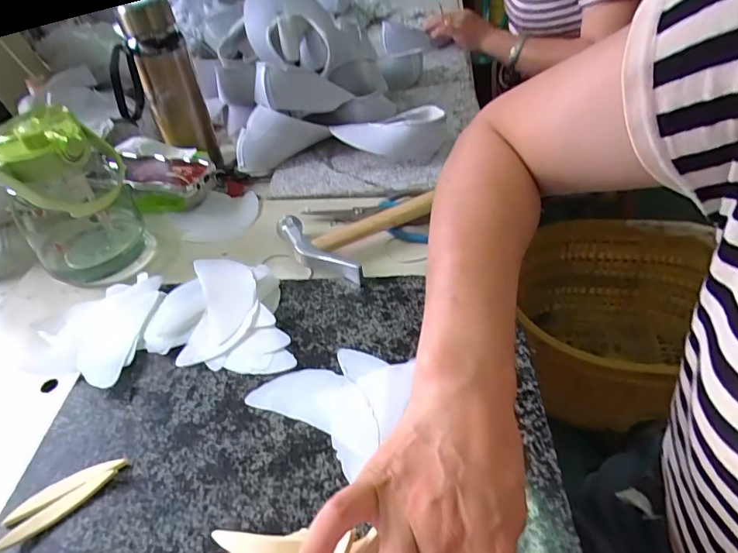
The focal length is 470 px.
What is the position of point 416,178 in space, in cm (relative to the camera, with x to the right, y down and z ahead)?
(6.1, -12.6, 60.5)

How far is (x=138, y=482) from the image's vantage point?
1.073 feet

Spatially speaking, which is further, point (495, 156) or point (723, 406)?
point (495, 156)

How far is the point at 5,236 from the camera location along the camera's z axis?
61.2 cm

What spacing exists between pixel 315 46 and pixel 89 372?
1.885 ft

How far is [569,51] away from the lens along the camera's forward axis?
937 mm

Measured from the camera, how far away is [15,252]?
58.7 centimetres

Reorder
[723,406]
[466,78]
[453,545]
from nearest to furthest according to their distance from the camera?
1. [453,545]
2. [723,406]
3. [466,78]

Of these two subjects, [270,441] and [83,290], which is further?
[83,290]

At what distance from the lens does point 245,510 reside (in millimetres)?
308

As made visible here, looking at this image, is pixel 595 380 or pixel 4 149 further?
pixel 595 380

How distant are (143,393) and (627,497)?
0.40m

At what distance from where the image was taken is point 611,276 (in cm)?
122.1

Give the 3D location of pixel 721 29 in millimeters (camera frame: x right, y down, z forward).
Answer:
(149, -105, 204)

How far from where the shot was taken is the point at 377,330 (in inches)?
16.22

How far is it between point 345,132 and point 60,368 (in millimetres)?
447

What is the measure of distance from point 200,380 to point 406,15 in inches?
44.17

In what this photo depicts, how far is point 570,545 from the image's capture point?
28.2 centimetres

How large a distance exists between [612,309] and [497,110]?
1087mm

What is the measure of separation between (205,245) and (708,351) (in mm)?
486

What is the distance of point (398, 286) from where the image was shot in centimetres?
45.1

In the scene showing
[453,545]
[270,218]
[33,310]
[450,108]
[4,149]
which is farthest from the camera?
[450,108]

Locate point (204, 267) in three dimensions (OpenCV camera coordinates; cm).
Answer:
(-16.6, -0.9, 46.4)
